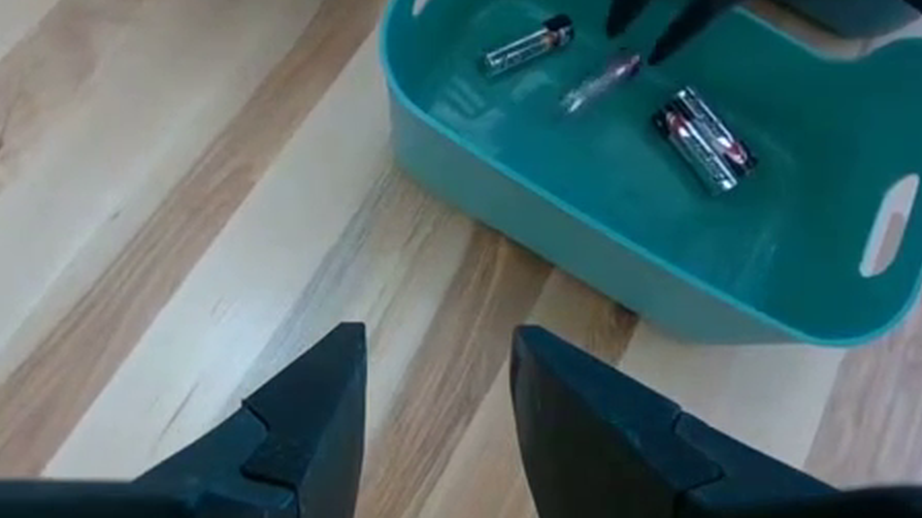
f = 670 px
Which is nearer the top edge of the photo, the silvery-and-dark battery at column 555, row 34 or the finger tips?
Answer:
the silvery-and-dark battery at column 555, row 34
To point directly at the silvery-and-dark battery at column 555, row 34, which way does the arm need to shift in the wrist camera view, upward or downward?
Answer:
up
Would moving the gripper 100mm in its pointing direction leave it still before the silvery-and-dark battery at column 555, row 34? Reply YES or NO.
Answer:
YES
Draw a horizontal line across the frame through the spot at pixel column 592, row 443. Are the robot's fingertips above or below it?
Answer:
above
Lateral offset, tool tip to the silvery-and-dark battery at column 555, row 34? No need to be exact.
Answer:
72mm to the right
